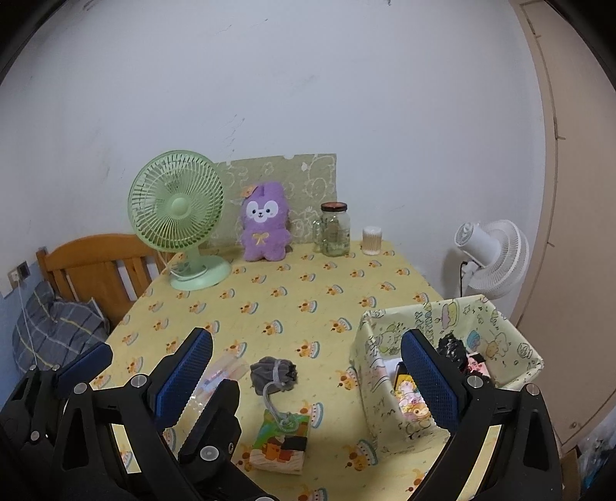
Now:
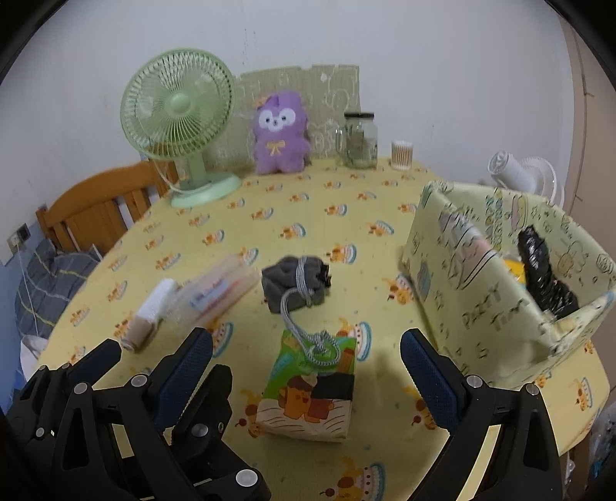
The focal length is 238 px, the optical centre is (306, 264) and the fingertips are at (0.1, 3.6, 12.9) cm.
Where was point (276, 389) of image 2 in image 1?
[260, 444]
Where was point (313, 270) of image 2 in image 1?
[284, 371]
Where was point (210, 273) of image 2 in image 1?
[213, 365]
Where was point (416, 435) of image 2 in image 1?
[347, 473]
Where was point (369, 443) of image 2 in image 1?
[317, 476]
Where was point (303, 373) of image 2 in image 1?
[276, 435]
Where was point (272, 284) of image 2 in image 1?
[257, 377]
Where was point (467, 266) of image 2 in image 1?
[373, 381]
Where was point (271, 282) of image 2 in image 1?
[256, 376]
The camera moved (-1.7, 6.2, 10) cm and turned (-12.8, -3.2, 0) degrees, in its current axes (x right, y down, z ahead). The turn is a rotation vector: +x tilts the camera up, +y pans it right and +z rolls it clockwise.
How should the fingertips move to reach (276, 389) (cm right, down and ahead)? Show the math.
In image 1: (260, 444)
Lens distortion: too large to triangulate
Depth ≈ 12.6 cm
Right of the camera ≈ -1.8 cm
Down from the camera ≈ 7.3 cm
Offset = (right, down, depth) − fingertips = (-1.8, 7.3, 12.6) − (0.1, 3.6, 12.9) = (-1.9, 3.7, -0.3) cm
If I closed now, would that point be between the fingertips? no
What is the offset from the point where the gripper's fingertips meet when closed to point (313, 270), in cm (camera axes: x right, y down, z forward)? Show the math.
In image 1: (284, 371)
Lens distortion: too large to triangulate
Depth ≈ 19.3 cm
Right of the camera = (x − centre x) × depth ÷ focal length = (313 − 306) × 19.3 ÷ 238 = 0.6 cm
Down from the camera = (y − centre y) × depth ÷ focal length = (270 − 264) × 19.3 ÷ 238 = 0.5 cm
Offset = (right, down, depth) − fingertips = (0.6, 0.5, 19.3) − (0.1, 3.6, 12.9) = (0.5, -3.1, 6.4) cm
If I closed now, would that point be between the fingertips? no
